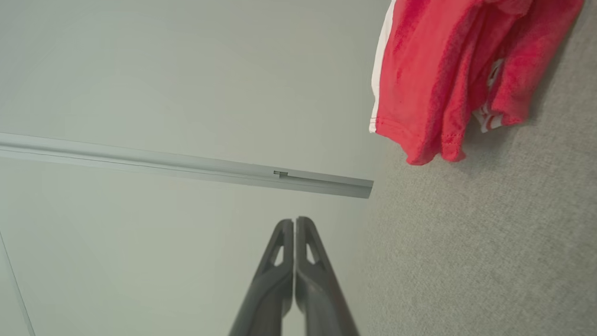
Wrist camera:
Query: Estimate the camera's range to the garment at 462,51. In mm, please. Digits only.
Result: 179
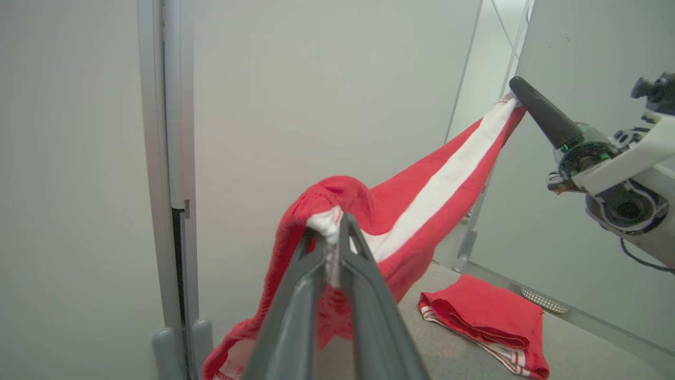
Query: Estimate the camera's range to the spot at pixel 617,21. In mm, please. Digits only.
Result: 648
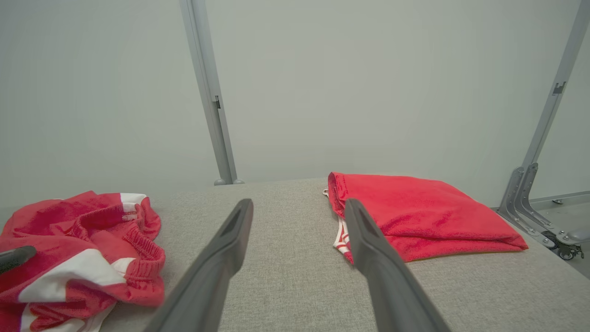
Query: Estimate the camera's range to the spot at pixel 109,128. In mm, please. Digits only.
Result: 674
